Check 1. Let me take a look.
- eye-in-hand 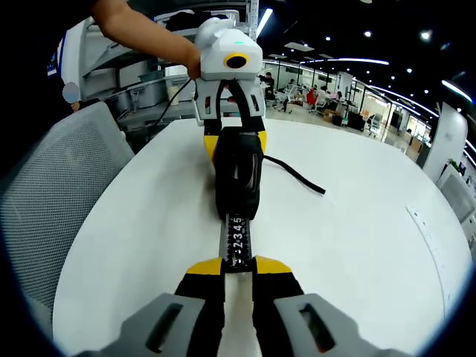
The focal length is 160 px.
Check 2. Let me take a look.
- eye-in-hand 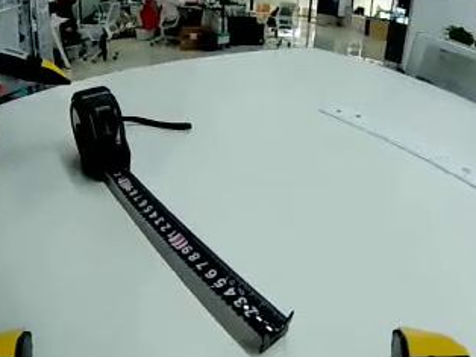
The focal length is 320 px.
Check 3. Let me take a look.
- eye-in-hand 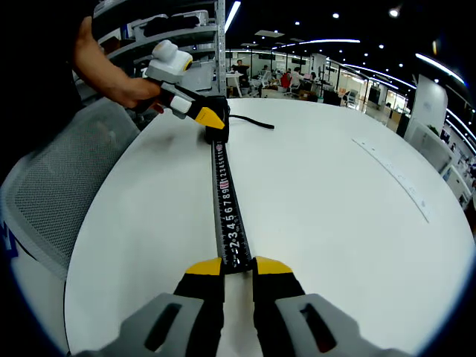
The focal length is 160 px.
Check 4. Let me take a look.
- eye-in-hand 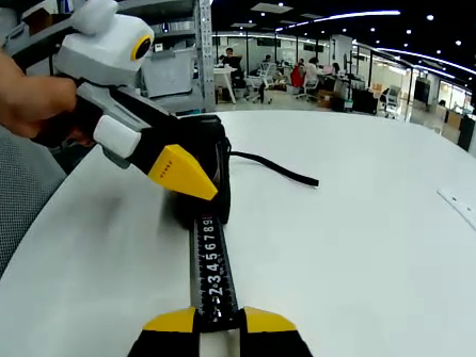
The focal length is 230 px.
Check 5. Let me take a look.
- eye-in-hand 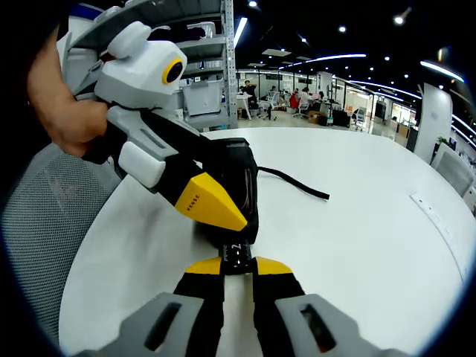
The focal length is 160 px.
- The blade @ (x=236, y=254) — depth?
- About 117 millimeters.
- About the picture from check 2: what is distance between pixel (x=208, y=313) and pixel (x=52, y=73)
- About 325 millimeters.
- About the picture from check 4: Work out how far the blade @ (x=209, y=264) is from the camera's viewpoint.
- About 139 millimeters.
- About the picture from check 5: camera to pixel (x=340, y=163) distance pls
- About 282 millimeters.
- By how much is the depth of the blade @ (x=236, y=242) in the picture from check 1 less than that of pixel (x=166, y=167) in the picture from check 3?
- 100 millimeters.
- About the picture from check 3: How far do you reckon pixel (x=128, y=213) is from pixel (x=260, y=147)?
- About 236 millimeters.
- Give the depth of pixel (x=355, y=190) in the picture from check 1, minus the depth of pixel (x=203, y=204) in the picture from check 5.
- 126 millimeters.
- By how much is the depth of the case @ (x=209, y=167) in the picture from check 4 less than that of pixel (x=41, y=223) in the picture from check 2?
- 68 millimeters.
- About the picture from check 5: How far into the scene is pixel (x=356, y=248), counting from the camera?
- About 122 millimeters.
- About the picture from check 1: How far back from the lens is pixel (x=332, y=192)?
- About 217 millimeters.
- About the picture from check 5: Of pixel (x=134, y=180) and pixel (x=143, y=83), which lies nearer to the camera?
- Pixel (x=143, y=83).
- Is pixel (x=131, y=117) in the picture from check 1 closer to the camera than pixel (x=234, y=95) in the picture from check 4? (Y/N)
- Y.
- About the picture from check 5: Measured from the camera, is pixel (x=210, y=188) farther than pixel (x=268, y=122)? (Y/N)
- N.
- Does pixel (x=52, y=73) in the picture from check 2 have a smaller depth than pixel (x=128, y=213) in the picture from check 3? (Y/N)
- N.
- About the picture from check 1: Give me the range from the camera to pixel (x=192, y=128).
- About 406 millimeters.
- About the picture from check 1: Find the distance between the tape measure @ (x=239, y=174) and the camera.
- About 146 millimeters.
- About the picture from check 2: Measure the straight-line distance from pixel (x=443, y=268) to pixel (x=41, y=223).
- About 358 millimeters.
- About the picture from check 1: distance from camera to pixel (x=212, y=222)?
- About 167 millimeters.
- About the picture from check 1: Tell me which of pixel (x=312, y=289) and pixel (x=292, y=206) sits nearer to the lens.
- Pixel (x=312, y=289).
